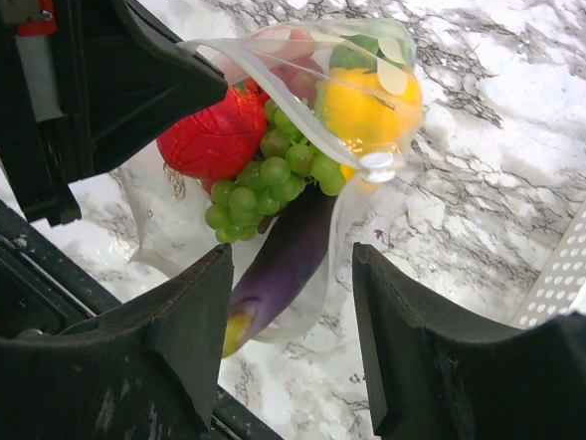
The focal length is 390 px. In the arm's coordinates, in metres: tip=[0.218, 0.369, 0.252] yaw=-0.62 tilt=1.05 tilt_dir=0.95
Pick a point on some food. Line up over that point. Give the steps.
Food: pixel (293, 250)
Spot straight below the gripper: (301, 263)
Offset right in the image ≈ -0.004 m
Offset up in the image ≈ 0.009 m
Image right, in the arm's axes = (cos(yaw), sin(yaw)) = (cos(-0.62), sin(-0.62)) = (0.814, -0.581)
Image up, in the arm's axes = (-sin(yaw), cos(yaw)) = (0.581, 0.814)
Move = offset right × image right + offset up × image up = -0.004 × (0.814, -0.581) + 0.009 × (0.581, 0.814) = (0.002, 0.010) m
Target = tip + move = (0.218, 0.369) + (0.002, 0.010) = (0.220, 0.379) m
Length of the move = √(0.002² + 0.010²) = 0.010 m
Lined up already (within 0.02 m)? 0.010 < 0.02, so yes
